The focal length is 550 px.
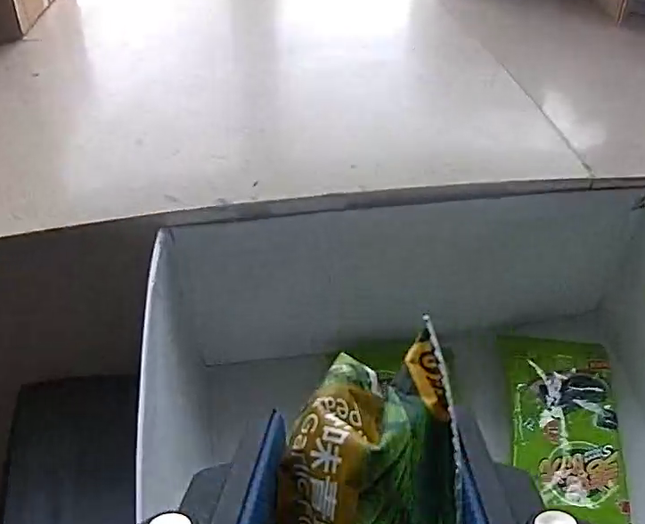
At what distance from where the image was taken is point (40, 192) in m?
0.278

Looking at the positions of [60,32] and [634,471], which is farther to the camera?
[60,32]

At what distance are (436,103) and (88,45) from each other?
0.307 m

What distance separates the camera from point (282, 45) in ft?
1.309

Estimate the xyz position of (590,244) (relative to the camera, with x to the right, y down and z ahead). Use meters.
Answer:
(0.166, -0.012, 0.312)

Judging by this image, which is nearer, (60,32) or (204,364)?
(204,364)

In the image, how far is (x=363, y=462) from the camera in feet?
0.317

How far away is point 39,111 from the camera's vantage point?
1.135 feet

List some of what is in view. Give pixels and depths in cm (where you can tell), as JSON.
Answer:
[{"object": "white cardboard box", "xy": [177, 378]}, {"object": "bright green packet", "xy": [569, 440], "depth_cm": 28.6}, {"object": "crinkled green-and-gold foil snack bag", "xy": [373, 503], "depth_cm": 9.6}]

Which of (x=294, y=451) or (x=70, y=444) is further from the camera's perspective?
(x=70, y=444)

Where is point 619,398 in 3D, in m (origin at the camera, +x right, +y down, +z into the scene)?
(0.197, 0.091, 0.318)

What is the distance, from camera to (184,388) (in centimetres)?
26.8

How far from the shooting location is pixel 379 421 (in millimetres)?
106

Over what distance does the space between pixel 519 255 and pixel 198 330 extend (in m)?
0.195

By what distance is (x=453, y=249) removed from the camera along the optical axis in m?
0.299

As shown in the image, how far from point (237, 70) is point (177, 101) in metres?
0.053

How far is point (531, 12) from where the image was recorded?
475 mm

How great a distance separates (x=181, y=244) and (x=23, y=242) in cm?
8.6
